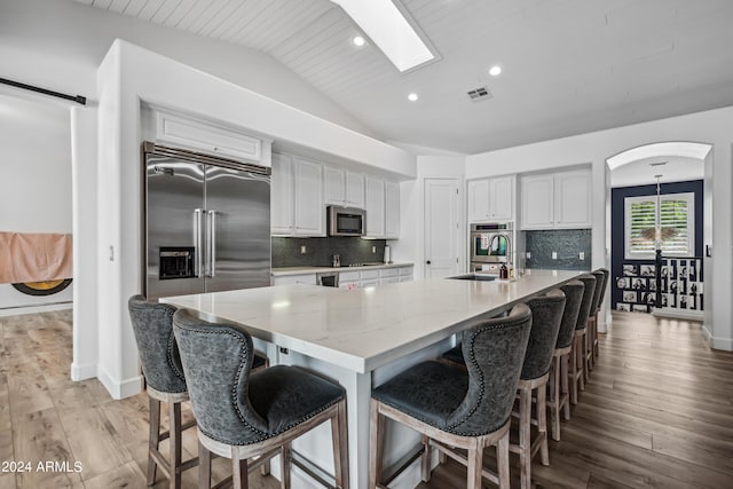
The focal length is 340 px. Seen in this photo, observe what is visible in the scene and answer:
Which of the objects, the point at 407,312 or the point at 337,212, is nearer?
the point at 407,312

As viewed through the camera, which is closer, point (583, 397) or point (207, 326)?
point (207, 326)

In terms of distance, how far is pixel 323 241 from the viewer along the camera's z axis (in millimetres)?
5254

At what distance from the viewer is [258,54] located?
436cm

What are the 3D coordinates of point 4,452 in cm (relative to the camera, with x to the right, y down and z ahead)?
(-204, 117, 191)

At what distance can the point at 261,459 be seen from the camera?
4.51ft

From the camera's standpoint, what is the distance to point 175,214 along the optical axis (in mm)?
2938

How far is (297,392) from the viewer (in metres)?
1.23

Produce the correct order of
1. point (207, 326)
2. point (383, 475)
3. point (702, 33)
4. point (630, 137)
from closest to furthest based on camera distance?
point (207, 326) → point (383, 475) → point (702, 33) → point (630, 137)

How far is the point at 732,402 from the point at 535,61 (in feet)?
11.8

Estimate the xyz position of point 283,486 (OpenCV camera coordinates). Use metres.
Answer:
(-0.36, 1.06, 1.49)

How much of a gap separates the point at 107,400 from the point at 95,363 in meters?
0.66

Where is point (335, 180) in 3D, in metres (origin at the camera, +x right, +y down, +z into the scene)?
(-0.46, -0.93, 4.92)

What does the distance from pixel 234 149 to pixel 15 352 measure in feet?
10.7

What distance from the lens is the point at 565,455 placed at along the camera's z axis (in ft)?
6.25

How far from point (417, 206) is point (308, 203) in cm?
206

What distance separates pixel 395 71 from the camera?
439 centimetres

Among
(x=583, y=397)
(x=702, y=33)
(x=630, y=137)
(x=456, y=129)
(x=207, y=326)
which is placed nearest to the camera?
(x=207, y=326)

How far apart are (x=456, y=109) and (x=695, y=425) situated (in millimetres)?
4221

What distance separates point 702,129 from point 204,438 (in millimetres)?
5719

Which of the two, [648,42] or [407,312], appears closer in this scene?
[407,312]

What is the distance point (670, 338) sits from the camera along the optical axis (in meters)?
4.34

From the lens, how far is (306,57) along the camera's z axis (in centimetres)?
443
